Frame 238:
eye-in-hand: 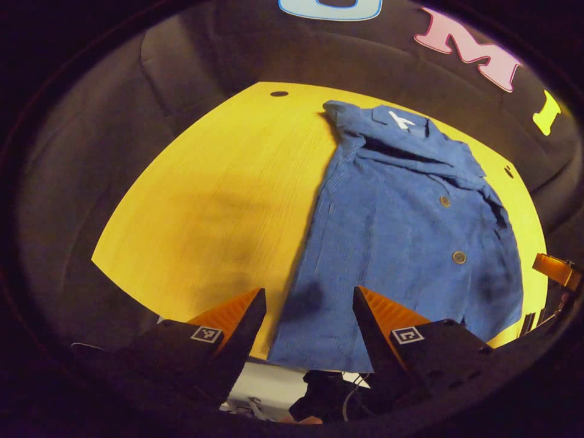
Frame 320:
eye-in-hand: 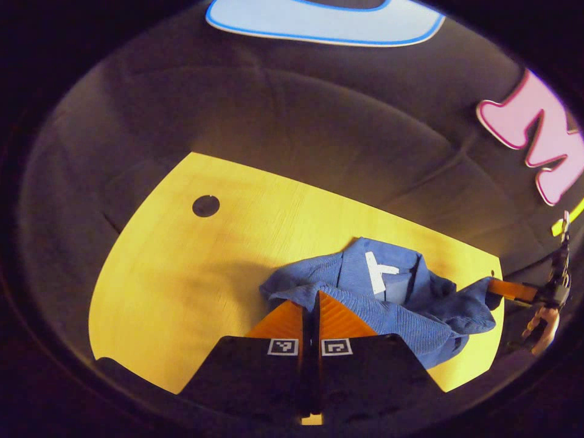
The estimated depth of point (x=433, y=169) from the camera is 262 millimeters.
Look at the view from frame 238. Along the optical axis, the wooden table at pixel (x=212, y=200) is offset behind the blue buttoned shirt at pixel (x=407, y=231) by 47 millimeters.
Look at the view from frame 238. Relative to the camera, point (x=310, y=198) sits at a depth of 254 millimeters.
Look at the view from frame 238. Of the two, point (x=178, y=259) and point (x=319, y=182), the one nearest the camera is point (x=178, y=259).
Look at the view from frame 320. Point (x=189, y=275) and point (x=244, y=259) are 113 millimeters apart.
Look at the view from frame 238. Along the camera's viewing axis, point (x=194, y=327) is 75 millimeters out.
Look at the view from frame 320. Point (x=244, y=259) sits 348 millimeters from the camera.
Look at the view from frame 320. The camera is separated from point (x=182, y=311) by 268 millimeters.
